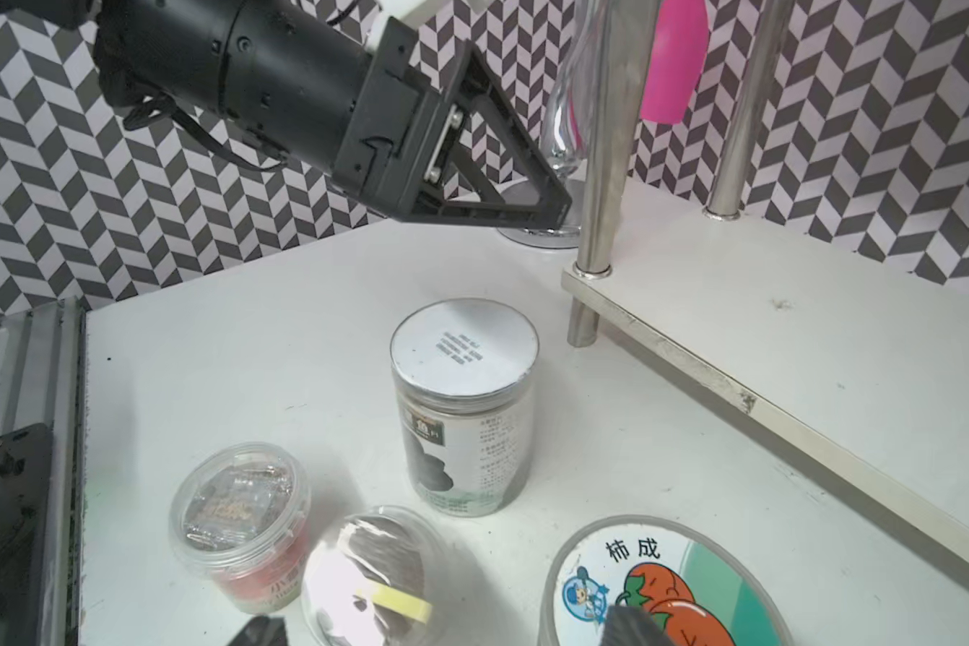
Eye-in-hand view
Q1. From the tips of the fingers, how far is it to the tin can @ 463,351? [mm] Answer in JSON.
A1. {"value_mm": 173}

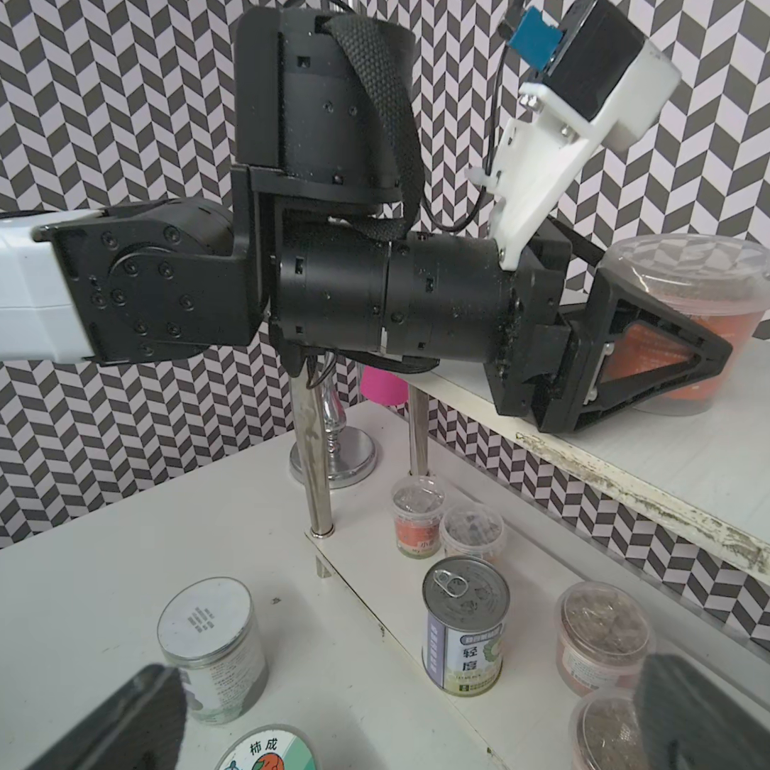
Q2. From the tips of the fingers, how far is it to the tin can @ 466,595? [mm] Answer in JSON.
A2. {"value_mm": 332}

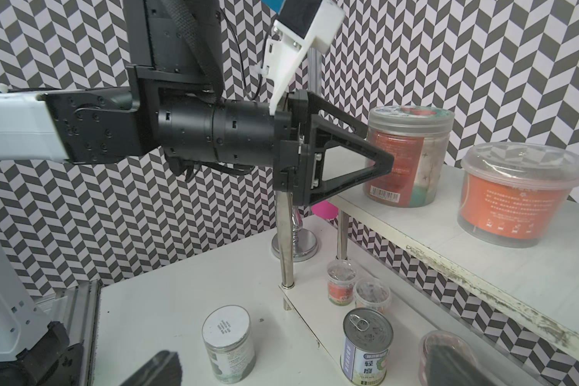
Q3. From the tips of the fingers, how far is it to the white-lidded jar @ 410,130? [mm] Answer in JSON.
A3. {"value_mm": 223}

